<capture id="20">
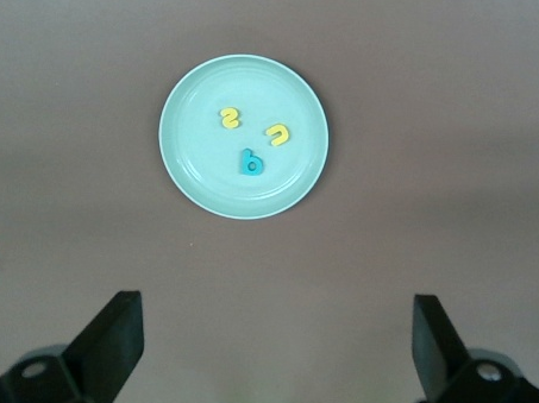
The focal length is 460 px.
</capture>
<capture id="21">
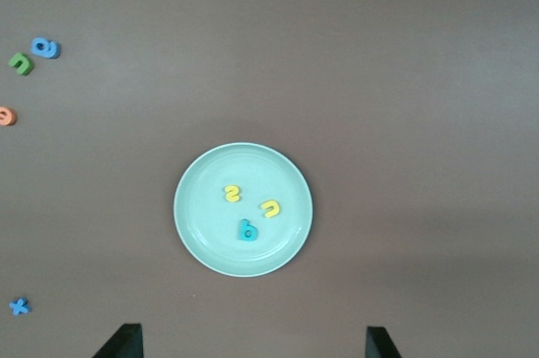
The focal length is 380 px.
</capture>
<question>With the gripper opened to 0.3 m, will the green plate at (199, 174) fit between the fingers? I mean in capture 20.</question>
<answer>yes</answer>
